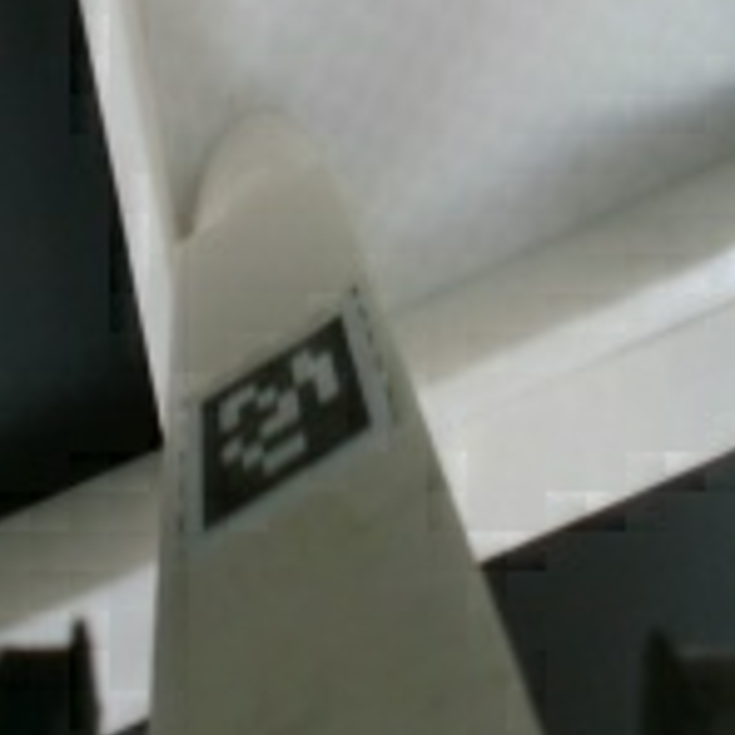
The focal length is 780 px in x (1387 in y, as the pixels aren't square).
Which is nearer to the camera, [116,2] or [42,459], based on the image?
[116,2]

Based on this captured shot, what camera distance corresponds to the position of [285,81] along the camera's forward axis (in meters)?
0.17

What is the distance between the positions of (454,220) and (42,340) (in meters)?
0.10

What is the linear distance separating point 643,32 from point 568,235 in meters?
0.03

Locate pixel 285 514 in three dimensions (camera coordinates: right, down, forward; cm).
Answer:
(-0.9, 1.0, 9.1)

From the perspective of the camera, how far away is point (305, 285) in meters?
0.12

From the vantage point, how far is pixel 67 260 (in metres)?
0.17

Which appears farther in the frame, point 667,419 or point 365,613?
point 667,419

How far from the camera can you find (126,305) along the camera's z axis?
179 millimetres

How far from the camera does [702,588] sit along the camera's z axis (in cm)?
23.0

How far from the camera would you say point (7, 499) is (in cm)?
18.4

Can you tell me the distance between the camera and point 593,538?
21.9 cm

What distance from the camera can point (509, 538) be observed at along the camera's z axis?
0.593 feet

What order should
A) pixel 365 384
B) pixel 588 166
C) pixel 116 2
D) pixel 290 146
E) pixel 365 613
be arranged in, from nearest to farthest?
pixel 365 613
pixel 365 384
pixel 116 2
pixel 290 146
pixel 588 166

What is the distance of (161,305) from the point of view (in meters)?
0.15

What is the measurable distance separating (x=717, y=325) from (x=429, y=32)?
0.07 m

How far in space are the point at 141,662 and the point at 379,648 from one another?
0.354 ft

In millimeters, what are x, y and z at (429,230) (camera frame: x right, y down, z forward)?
(15, -18, 187)

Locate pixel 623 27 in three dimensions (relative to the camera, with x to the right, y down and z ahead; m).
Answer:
(0.059, -0.045, 0.185)

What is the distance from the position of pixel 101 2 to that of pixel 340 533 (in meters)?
0.08

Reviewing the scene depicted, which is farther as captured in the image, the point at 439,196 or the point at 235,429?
the point at 439,196

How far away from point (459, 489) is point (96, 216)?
0.290 feet

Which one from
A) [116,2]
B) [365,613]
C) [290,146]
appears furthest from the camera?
[290,146]
